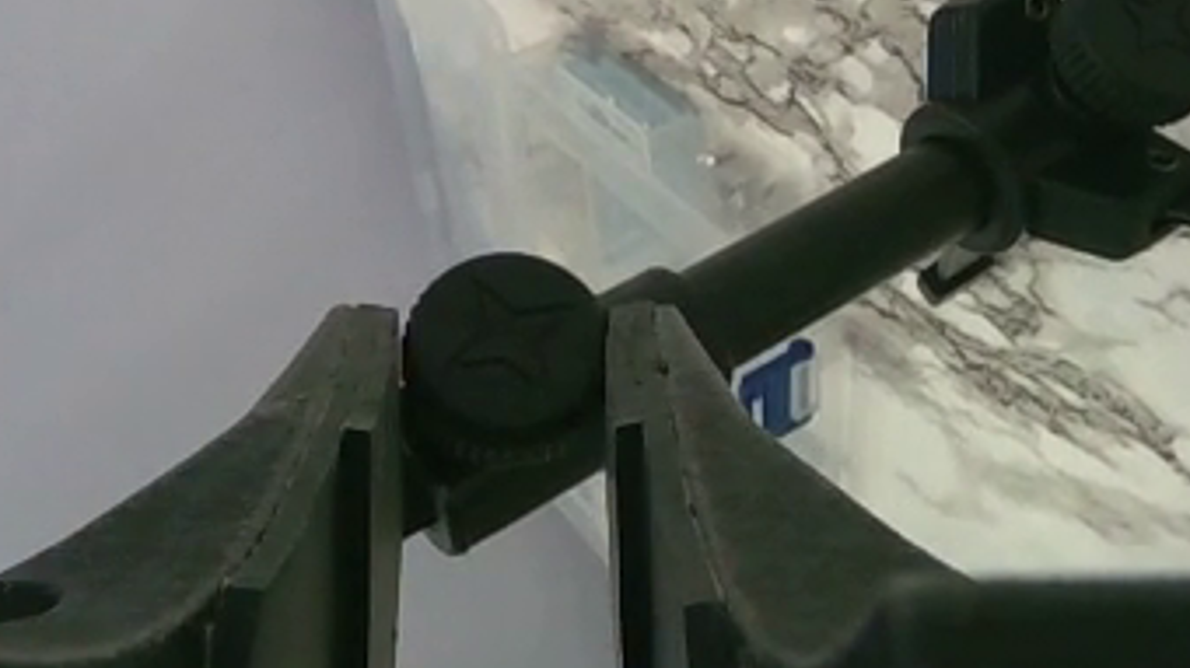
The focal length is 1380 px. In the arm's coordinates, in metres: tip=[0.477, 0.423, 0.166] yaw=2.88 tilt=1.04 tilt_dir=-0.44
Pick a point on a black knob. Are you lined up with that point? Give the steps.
Black knob: at (1142, 40)
Going straight down, the gripper lands at: (1068, 90)
Offset right in the picture ≈ 0.005 m
Offset up in the picture ≈ 0.009 m
Picture right, in the arm's axes = (cos(yaw), sin(yaw)) = (cos(2.88), sin(2.88)) = (-0.966, 0.259)
Picture up, in the arm's axes = (-sin(yaw), cos(yaw)) = (-0.259, -0.966)
Move = offset right × picture right + offset up × picture up = 0.005 × (-0.966, 0.259) + 0.009 × (-0.259, -0.966) = (-0.007, -0.007) m
Goal = tip + move = (0.477, 0.423) + (-0.007, -0.007) = (0.470, 0.416) m
Length of the move = √((-0.007)² + (-0.007)²) = 0.010 m
Lined up (within 0.02 m)? 0.010 < 0.02, so yes
